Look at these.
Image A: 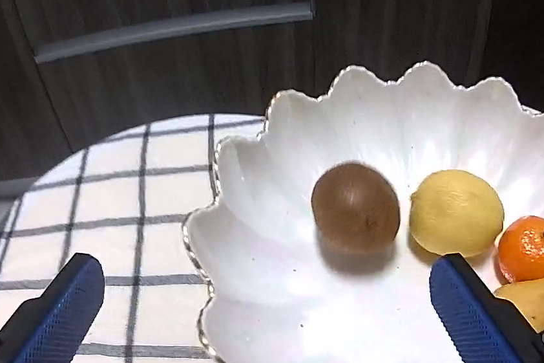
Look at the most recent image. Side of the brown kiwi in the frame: right.
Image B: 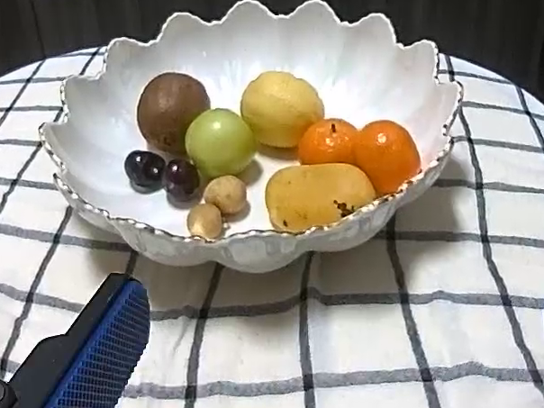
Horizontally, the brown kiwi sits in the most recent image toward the left.
